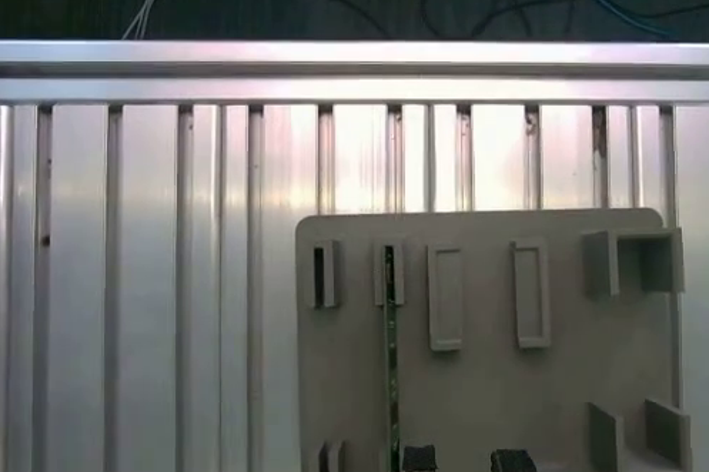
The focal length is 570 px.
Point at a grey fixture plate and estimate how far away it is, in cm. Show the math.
Pixel: (531, 331)
Edge pixels: (301, 402), (672, 391)
Size in the image = √((672 − 301)² + (402 − 391)²) = 371 px
Physical size ≈ 20.7 cm
Depth = focal length × physical size ÷ size in the image = 570 × 20.7 ÷ 371 = 31.8 cm
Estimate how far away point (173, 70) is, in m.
0.326
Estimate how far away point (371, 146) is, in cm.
32.5
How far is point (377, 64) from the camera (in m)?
0.326
